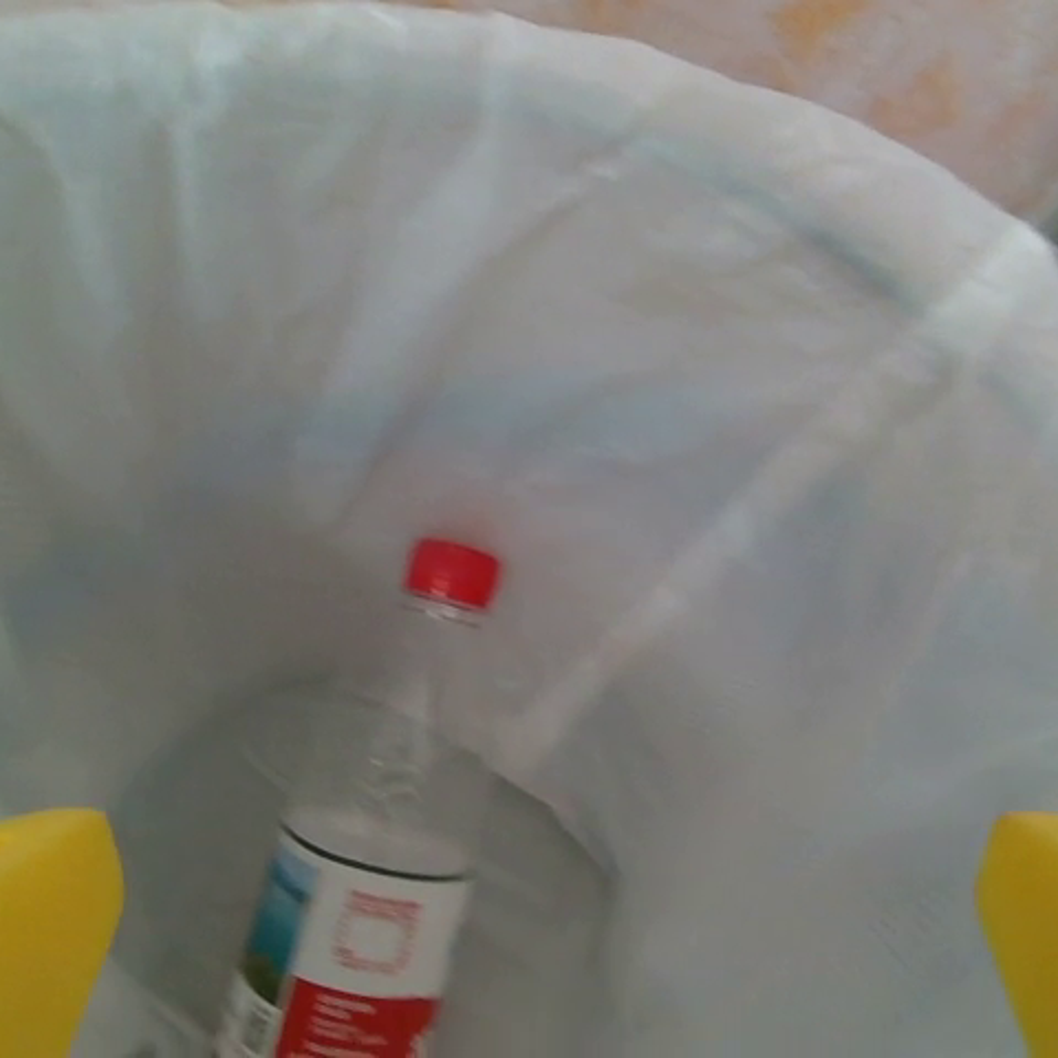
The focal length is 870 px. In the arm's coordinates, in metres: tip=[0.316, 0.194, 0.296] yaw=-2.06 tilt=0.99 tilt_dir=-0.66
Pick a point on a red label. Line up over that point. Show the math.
Red label: pixel (329, 1023)
Spot straight below the gripper: (389, 959)
Offset right in the image ≈ -0.016 m
Offset up in the image ≈ -0.017 m
Image right, in the arm's axes = (cos(yaw), sin(yaw)) = (cos(-2.06), sin(-2.06)) = (-0.470, -0.883)
Image up, in the arm's axes = (-sin(yaw), cos(yaw)) = (0.883, -0.470)
Move = offset right * image right + offset up * image up = -0.016 * (-0.470, -0.883) + (-0.017) * (0.883, -0.470) = (-0.007, 0.022) m
Target = tip + move = (0.316, 0.194) + (-0.007, 0.022) = (0.309, 0.216) m
Length of the move = sqrt((-0.007)^2 + 0.022^2) = 0.023 m
Already lined up (within 0.02 m)? 0.023 >= 0.02, so no
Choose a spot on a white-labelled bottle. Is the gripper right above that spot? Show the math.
White-labelled bottle: pixel (349, 953)
Spot straight below the gripper: (389, 959)
Offset right in the image ≈ -0.012 m
Offset up in the image ≈ 0.001 m
Image right, in the arm's axes = (cos(yaw), sin(yaw)) = (cos(-2.06), sin(-2.06)) = (-0.470, -0.883)
Image up, in the arm's axes = (-sin(yaw), cos(yaw)) = (0.883, -0.470)
Move = offset right * image right + offset up * image up = -0.012 * (-0.470, -0.883) + 0.001 * (0.883, -0.470) = (0.007, 0.010) m
Target = tip + move = (0.316, 0.194) + (0.007, 0.010) = (0.323, 0.204) m
Length of the move = sqrt(0.007^2 + 0.010^2) = 0.012 m
Lined up (within 0.02 m)? 0.012 < 0.02, so yes
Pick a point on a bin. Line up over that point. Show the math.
Bin: pixel (230, 303)
Spot straight below the gripper: (389, 959)
Offset right in the image ≈ -0.058 m
Offset up in the image ≈ 0.123 m
Image right, in the arm's axes = (cos(yaw), sin(yaw)) = (cos(-2.06), sin(-2.06)) = (-0.470, -0.883)
Image up, in the arm's axes = (-sin(yaw), cos(yaw)) = (0.883, -0.470)
Move = offset right * image right + offset up * image up = -0.058 * (-0.470, -0.883) + 0.123 * (0.883, -0.470) = (0.136, -0.007) m
Target = tip + move = (0.316, 0.194) + (0.136, -0.007) = (0.452, 0.187) m
Length of the move = sqrt(0.136^2 + (-0.007)^2) = 0.136 m
Already lined up (within 0.02 m)? 0.136 >= 0.02, so no
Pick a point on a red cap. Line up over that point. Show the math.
Red cap: pixel (446, 571)
Spot straight below the gripper: (389, 959)
Offset right in the image ≈ 0.007 m
Offset up in the image ≈ 0.112 m
Image right, in the arm's axes = (cos(yaw), sin(yaw)) = (cos(-2.06), sin(-2.06)) = (-0.470, -0.883)
Image up, in the arm's axes = (-sin(yaw), cos(yaw)) = (0.883, -0.470)
Move = offset right * image right + offset up * image up = 0.007 * (-0.470, -0.883) + 0.112 * (0.883, -0.470) = (0.096, -0.059) m
Target = tip + move = (0.316, 0.194) + (0.096, -0.059) = (0.412, 0.135) m
Length of the move = sqrt(0.096^2 + (-0.059)^2) = 0.113 m
Already lined up (within 0.02 m)? 0.113 >= 0.02, so no
